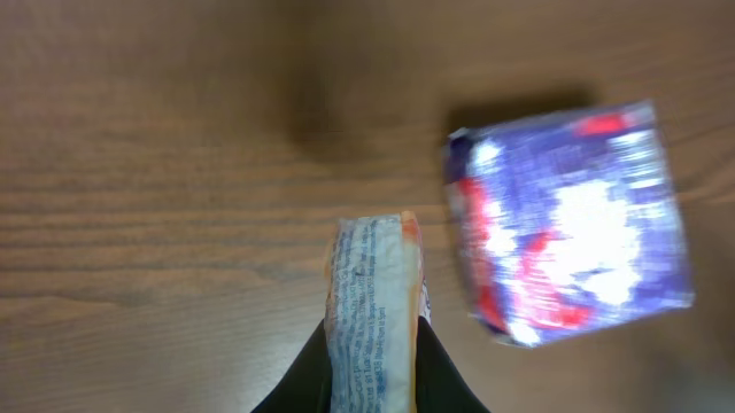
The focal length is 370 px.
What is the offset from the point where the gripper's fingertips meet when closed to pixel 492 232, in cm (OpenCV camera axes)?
(6.7, -2.0, 10.8)

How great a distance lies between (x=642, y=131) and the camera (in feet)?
0.724

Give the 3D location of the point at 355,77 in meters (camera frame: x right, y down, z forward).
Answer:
(-0.010, -0.087, 0.249)

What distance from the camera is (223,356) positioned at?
0.230m

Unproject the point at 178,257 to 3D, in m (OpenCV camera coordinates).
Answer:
(-0.117, 0.031, 0.227)

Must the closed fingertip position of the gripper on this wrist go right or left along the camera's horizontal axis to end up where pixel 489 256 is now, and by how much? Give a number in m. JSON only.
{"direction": "right", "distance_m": 0.067}

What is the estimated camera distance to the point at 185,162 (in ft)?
0.752

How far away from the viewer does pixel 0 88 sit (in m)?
0.213

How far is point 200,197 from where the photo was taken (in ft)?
0.755

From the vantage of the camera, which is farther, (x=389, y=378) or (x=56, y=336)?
(x=56, y=336)

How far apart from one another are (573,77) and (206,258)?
28.9 centimetres

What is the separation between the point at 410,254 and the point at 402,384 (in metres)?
0.031

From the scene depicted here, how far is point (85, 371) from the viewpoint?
0.711 ft

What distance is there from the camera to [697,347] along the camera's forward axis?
11.42 inches

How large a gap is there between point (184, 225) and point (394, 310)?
19.1 cm

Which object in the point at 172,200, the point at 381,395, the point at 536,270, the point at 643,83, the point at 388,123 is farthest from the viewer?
the point at 643,83

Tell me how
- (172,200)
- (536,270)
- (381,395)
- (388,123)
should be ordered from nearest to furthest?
(381,395) < (536,270) < (172,200) < (388,123)

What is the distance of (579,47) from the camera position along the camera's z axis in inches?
10.97

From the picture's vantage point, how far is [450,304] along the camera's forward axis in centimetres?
25.6

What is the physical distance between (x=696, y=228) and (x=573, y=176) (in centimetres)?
17.3

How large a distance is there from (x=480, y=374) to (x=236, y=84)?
25.5cm

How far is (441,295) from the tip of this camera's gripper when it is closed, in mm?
170

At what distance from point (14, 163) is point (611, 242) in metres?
0.346

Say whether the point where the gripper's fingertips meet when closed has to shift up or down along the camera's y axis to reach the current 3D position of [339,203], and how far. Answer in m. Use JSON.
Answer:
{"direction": "up", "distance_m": 0.036}

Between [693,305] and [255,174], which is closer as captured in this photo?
[255,174]

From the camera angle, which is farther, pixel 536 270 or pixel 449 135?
pixel 449 135

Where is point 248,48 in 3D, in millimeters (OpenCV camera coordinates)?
(-78, -102, 238)
